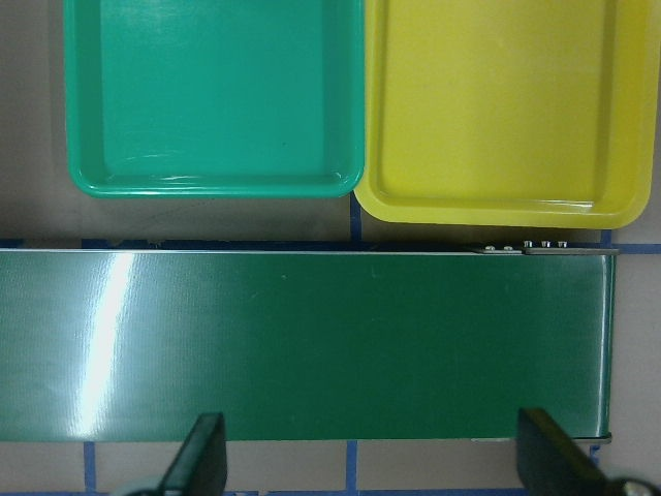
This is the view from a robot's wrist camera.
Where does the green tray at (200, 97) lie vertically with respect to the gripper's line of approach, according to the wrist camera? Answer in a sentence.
Moving 16.0 centimeters up aligns it.
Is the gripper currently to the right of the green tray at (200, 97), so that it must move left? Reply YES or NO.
YES
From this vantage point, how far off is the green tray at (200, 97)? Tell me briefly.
Approximately 42.1 centimeters.
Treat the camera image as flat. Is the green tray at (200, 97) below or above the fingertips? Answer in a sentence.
In the camera image, the green tray at (200, 97) is above the fingertips.
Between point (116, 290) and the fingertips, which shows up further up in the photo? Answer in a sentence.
In the photo, point (116, 290) appears further up.
